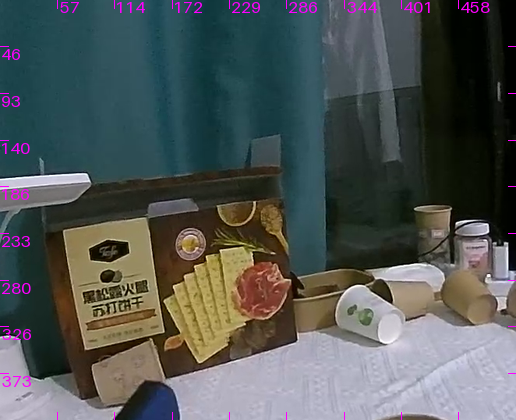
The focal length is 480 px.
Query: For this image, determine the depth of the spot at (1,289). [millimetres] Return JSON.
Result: {"result_mm": 625}
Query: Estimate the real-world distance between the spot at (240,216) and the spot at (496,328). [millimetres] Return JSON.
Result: {"result_mm": 407}
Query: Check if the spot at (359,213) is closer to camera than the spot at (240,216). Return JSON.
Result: {"result": false}
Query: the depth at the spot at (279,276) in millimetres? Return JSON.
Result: {"result_mm": 678}
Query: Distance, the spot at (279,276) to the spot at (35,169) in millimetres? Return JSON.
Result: {"result_mm": 385}
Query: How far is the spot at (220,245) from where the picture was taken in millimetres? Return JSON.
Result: {"result_mm": 636}
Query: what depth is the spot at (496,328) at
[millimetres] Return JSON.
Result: {"result_mm": 625}
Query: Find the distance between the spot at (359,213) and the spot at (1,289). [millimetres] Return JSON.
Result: {"result_mm": 1288}
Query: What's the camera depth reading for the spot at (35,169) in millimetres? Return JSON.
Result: {"result_mm": 623}
